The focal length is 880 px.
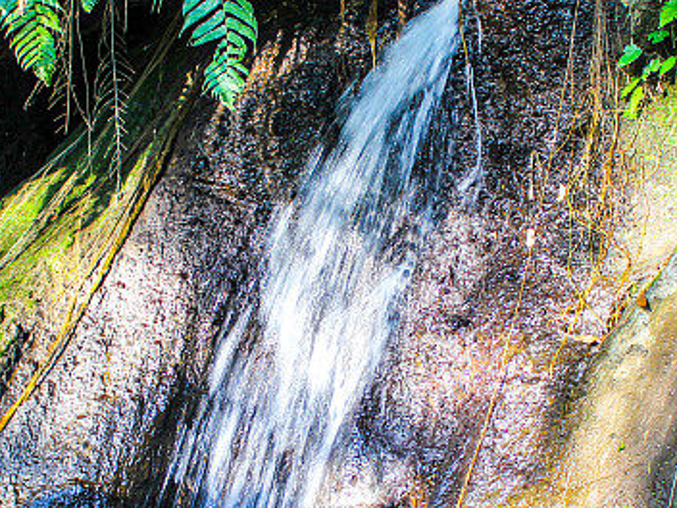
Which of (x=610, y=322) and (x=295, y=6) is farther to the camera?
(x=295, y=6)

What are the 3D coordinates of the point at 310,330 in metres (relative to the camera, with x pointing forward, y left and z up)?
(3.83, 0.12, -0.33)

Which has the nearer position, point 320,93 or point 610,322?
point 610,322

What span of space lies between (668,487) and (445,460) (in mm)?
885

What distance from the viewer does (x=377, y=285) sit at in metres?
3.83

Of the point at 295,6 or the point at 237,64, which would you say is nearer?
the point at 237,64

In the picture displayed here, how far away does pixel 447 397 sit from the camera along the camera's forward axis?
344 centimetres

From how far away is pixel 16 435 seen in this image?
3.56m

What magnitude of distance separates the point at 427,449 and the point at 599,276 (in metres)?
0.99

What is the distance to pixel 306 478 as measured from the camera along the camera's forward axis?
3487mm

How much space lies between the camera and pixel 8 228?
14.5ft

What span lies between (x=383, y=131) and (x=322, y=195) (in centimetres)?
42

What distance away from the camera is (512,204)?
379cm

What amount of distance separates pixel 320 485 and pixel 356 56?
6.81 ft

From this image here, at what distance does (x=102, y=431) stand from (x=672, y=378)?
2194mm

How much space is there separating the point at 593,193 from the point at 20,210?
2777 mm

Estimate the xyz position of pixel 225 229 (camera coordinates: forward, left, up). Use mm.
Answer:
(4045, 507, 103)

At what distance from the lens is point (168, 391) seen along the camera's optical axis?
12.1 feet

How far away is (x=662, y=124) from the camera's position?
3.68m

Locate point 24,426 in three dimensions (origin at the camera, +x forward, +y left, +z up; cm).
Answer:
(358, 127, -70)

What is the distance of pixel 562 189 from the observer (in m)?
3.74
